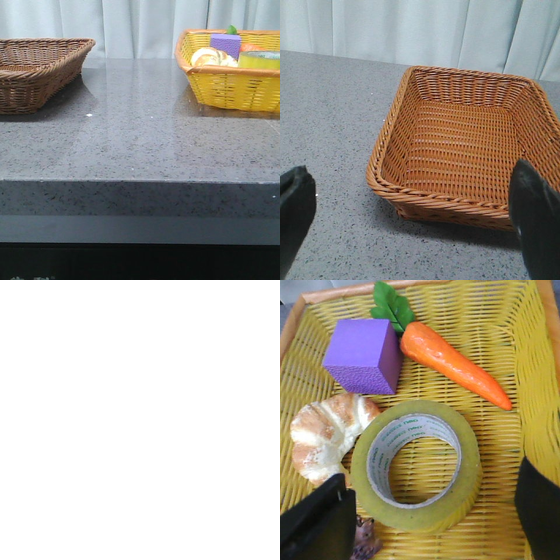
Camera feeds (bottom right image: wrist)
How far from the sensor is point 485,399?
11.71 inches

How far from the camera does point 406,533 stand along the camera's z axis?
0.878 feet

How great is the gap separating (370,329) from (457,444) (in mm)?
150

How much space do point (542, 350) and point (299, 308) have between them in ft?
0.880

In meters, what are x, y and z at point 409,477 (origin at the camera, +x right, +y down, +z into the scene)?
(-0.011, 0.057, 0.291)

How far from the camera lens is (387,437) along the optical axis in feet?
0.897

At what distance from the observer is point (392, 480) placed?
0.969 feet

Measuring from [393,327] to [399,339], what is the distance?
0.67 inches

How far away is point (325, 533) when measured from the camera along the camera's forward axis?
9.2 centimetres

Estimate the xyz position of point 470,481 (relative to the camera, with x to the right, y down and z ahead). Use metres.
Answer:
(0.040, 0.048, 0.225)

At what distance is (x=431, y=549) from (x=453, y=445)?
0.093m

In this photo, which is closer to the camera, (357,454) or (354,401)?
(357,454)

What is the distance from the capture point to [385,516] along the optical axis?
229 millimetres

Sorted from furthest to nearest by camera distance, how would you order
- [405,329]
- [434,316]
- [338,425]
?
[434,316], [405,329], [338,425]

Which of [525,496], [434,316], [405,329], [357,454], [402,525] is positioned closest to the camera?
[525,496]

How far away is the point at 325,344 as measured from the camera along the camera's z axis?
13.87 inches

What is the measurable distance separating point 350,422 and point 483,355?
0.164 meters

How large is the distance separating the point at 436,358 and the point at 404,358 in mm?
59

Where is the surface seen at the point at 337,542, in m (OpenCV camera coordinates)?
(-0.029, 0.042, 0.101)

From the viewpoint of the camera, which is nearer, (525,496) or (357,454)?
(525,496)

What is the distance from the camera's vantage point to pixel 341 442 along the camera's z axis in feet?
0.970

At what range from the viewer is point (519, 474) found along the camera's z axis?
0.111 meters

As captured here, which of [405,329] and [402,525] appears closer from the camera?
[402,525]
